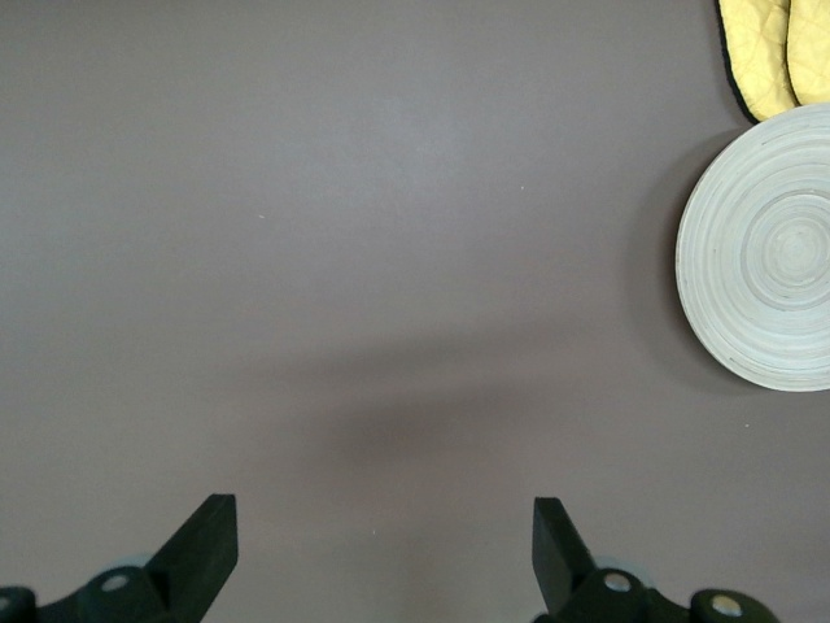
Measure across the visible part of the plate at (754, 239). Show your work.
Physical size ≈ 26.7 cm
Edge pixels: (752, 127), (752, 382)
Size in pixels = 382 − 127 = 255 px
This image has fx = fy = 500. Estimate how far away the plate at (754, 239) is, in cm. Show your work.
Distance from the camera = focal length × physical size / size in pixels = 500 × 26.7 / 255 = 52.4 cm
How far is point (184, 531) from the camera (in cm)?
12.6
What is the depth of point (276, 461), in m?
0.580
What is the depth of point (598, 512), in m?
0.597
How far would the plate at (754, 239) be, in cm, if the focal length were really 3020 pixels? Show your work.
Distance from the camera = focal length × physical size / size in pixels = 3020 × 26.7 / 255 = 316.2 cm
